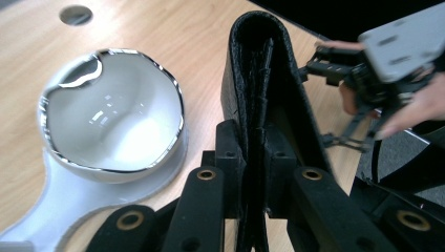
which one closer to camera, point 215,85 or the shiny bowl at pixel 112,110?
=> The shiny bowl at pixel 112,110 is in front.
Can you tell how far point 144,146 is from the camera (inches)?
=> Approximately 11.2 in.
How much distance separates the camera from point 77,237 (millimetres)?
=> Roughly 241 mm.
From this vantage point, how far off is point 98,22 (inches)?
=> It's roughly 15.0 in from the lens.
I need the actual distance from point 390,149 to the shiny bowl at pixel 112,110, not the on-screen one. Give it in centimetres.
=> Somewhere around 118.1 cm.
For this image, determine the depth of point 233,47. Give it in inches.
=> About 4.0 in.
